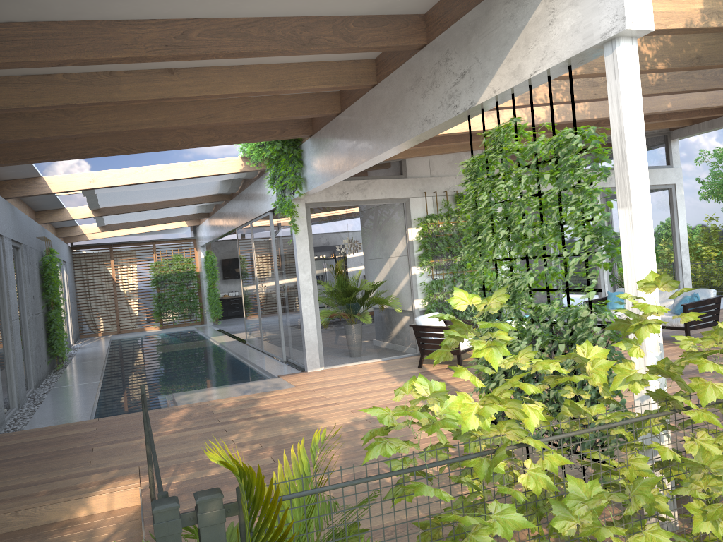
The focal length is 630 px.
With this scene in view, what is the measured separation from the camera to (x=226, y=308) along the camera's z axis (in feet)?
78.2

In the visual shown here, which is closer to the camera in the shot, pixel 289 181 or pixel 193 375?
pixel 289 181

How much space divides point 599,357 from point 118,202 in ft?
39.4

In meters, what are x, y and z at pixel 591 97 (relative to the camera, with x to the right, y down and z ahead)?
(2.73, -2.07, 7.43)

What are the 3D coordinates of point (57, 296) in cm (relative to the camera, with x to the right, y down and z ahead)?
(-630, 52, 1298)

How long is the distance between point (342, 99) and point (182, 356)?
8672 millimetres

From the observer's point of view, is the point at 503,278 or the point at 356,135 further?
the point at 356,135

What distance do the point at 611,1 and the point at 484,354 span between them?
7.28 feet

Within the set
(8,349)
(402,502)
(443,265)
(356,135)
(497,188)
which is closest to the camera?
(402,502)

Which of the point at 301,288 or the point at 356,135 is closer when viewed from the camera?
the point at 356,135

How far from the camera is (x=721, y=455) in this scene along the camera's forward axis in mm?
2420

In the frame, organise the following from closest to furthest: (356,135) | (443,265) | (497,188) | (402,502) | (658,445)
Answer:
(658,445) → (402,502) → (497,188) → (356,135) → (443,265)

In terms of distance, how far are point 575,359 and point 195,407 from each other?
19.8ft

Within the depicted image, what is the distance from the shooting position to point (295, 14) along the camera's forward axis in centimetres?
486

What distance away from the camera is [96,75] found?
5.42 meters

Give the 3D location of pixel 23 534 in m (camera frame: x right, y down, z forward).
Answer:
(-2.52, 1.97, 4.67)

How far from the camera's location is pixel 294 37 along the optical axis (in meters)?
4.90

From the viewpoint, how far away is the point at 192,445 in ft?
20.0

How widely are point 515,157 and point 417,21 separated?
21.2 feet

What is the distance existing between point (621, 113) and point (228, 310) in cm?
2156

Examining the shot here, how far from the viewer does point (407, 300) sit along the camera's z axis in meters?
10.5

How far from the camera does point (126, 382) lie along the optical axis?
10945 millimetres

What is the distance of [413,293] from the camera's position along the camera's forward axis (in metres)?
10.5
